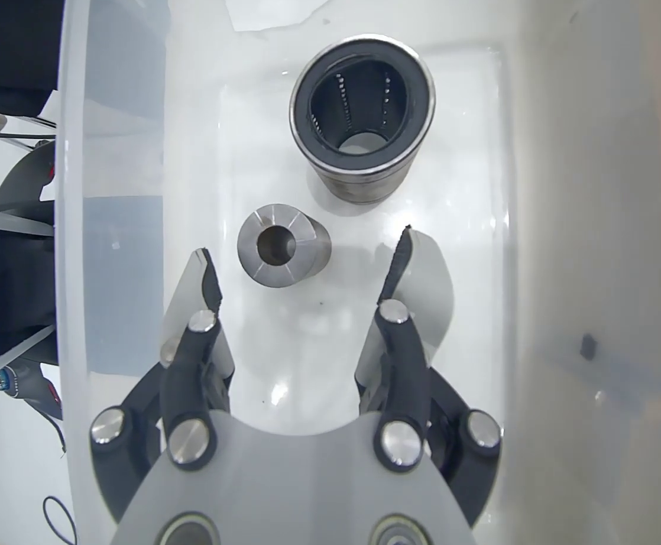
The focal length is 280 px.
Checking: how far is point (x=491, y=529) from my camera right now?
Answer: 0.165 m
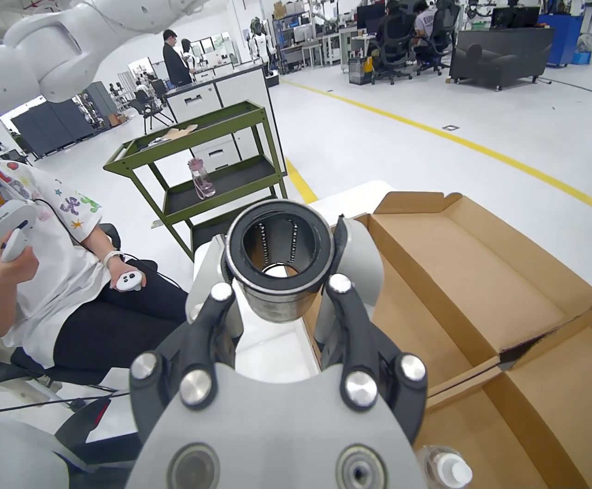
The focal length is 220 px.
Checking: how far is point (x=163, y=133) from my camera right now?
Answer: 1.114 m
